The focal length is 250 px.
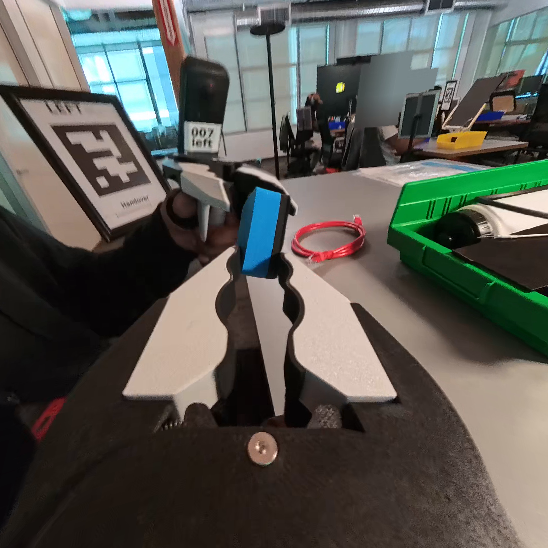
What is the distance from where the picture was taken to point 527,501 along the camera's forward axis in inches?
5.59

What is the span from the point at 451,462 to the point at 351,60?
6227 mm

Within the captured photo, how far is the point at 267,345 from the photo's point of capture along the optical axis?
245 mm

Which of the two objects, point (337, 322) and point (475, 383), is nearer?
point (337, 322)

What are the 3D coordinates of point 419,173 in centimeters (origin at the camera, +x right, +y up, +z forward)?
(42.2, 29.4, 75.9)

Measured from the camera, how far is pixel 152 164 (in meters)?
0.65

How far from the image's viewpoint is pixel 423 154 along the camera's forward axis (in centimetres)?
225.8

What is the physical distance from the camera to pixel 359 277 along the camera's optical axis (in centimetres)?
33.3

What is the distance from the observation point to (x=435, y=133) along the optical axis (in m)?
3.16

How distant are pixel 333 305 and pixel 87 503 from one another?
81mm

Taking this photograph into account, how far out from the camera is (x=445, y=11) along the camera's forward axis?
5003mm

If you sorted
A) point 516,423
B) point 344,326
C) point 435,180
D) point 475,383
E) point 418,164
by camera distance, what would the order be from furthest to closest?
point 418,164 → point 435,180 → point 475,383 → point 516,423 → point 344,326

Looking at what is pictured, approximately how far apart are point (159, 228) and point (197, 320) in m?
0.26

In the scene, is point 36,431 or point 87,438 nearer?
point 87,438

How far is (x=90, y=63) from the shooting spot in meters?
4.07

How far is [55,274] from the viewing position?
0.32 m

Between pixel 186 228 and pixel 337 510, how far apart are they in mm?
270

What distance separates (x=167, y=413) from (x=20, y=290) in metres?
0.29

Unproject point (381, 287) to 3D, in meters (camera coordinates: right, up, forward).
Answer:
(0.130, -0.016, 0.314)

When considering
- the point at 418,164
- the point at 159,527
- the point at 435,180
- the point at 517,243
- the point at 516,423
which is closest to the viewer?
the point at 159,527

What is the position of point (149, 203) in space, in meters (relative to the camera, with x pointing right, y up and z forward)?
(-0.311, 0.176, 0.615)

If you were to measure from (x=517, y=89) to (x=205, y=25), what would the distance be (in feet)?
18.22

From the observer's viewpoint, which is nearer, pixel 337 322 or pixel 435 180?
pixel 337 322
